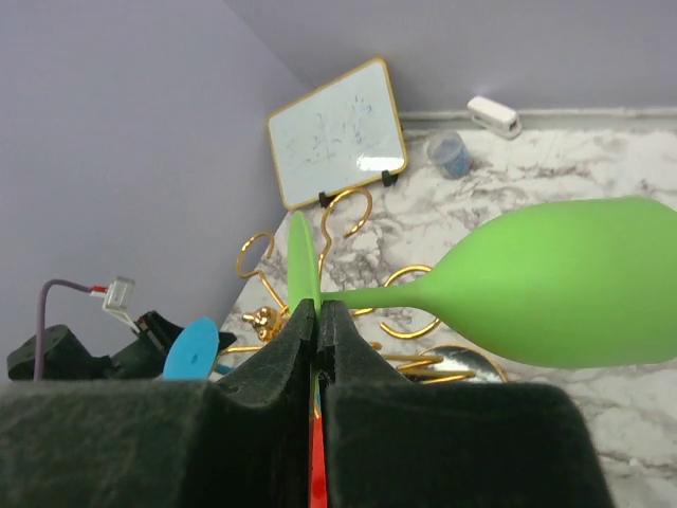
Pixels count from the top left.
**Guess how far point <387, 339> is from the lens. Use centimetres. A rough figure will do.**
62 cm

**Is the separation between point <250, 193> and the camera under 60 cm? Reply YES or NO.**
NO

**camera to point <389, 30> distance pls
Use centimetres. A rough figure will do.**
66 cm

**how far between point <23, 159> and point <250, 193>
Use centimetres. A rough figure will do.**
40 cm

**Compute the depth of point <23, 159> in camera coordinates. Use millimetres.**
641 mm

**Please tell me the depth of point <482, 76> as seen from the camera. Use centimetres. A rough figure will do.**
66 cm

